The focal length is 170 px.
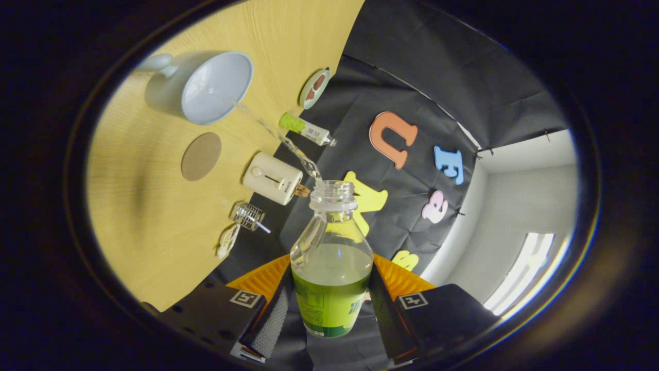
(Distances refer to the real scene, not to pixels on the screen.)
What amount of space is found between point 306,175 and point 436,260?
1380 millimetres

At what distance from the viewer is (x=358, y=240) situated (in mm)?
108

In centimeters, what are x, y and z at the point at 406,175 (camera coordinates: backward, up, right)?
(-89.8, 9.0, 42.3)

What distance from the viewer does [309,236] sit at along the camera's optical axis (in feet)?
0.352

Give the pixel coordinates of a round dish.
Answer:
(314,88)

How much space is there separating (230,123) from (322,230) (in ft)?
1.232

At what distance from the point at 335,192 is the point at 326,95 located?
82.1 cm

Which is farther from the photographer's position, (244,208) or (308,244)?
(244,208)

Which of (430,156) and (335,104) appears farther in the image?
(430,156)

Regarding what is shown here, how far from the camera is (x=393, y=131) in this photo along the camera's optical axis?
834 mm

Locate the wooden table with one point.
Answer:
(139, 216)

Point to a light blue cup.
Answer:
[213,87]

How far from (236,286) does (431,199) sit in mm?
1134

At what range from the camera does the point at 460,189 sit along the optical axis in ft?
3.391

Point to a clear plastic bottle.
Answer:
[331, 268]

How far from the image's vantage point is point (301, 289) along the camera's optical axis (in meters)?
0.098

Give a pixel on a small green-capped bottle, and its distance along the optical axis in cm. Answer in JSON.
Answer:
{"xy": [305, 129], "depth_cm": 50.7}

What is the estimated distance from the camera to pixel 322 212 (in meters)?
0.107

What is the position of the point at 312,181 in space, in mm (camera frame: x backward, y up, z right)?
(-773, 42, -102)

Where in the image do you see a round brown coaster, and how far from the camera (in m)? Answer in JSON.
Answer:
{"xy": [201, 155], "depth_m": 0.266}

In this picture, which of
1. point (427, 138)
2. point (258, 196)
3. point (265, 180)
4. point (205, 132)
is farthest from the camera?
point (427, 138)

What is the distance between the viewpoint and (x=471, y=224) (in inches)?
47.78

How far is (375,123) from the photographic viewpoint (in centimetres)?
80.1
